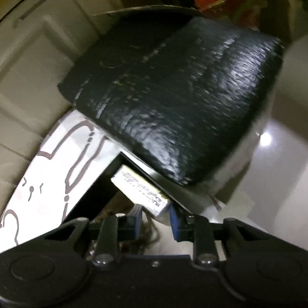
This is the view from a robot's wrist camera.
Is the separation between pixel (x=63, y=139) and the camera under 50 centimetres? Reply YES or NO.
YES
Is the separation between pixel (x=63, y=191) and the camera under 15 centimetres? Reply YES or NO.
NO
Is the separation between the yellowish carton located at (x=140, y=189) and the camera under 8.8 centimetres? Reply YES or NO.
NO
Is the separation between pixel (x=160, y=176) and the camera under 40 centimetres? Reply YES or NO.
YES
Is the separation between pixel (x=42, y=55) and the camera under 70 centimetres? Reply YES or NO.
YES
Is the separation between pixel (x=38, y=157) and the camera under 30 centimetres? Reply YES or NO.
NO
